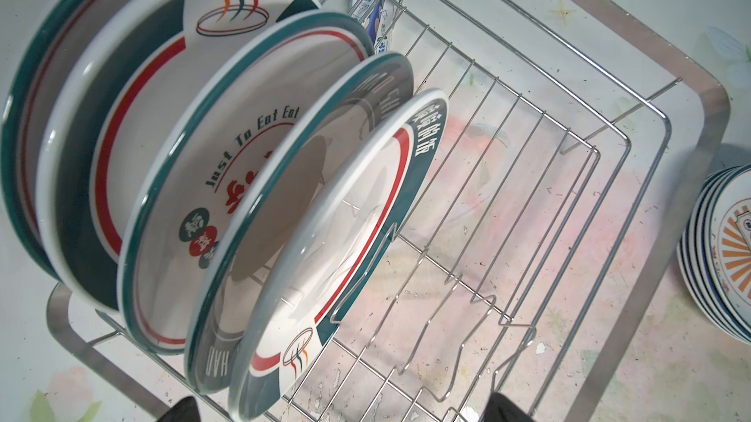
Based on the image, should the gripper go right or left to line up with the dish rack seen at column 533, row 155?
right
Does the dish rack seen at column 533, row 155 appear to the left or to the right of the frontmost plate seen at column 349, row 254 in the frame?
right
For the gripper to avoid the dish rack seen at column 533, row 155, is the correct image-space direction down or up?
down
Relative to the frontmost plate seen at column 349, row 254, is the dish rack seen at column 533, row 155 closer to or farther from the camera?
farther
